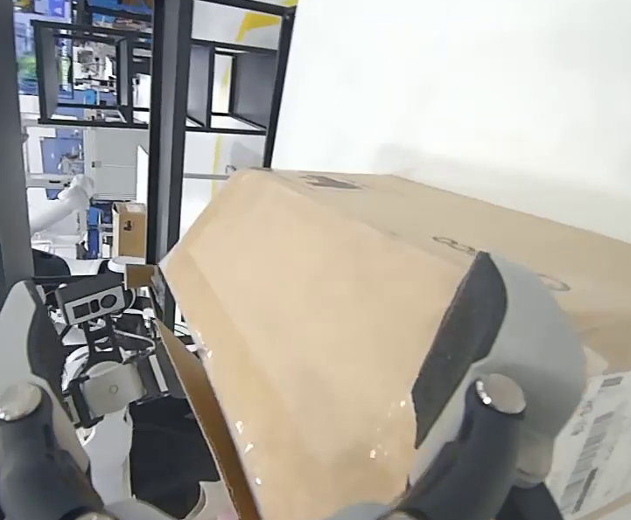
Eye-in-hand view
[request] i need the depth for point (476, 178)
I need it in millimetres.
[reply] About 343 millimetres
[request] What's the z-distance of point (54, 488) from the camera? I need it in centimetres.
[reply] About 6.2 centimetres
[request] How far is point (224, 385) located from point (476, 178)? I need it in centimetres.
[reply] About 25.2 centimetres
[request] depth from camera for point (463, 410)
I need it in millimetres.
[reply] About 75 millimetres
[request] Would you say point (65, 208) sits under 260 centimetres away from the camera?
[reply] Yes
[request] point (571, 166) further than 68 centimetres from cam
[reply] No
